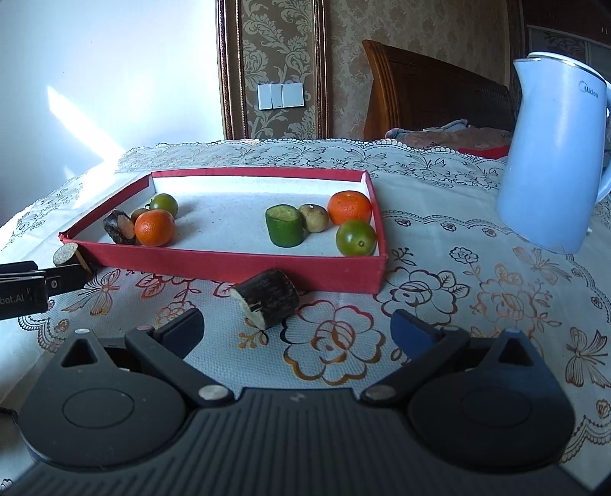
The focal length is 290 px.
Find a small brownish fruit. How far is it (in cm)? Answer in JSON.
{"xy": [314, 217], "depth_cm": 26.2}
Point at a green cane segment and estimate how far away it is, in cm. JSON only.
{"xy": [284, 225], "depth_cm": 24.5}
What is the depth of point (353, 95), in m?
1.094
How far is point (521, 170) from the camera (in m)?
0.255
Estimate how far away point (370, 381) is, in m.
0.144
